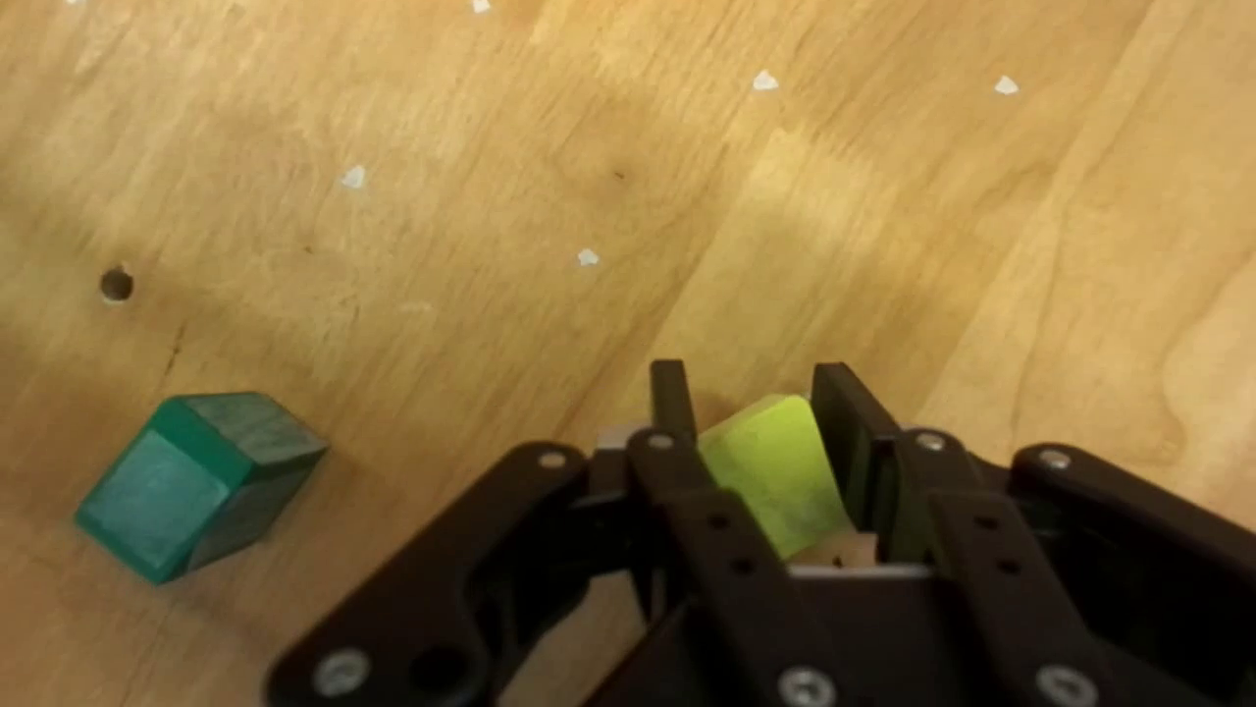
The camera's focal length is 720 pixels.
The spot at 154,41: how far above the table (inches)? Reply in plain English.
Its height is 0.0 in.
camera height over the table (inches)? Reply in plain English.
It's 8.1 in up.
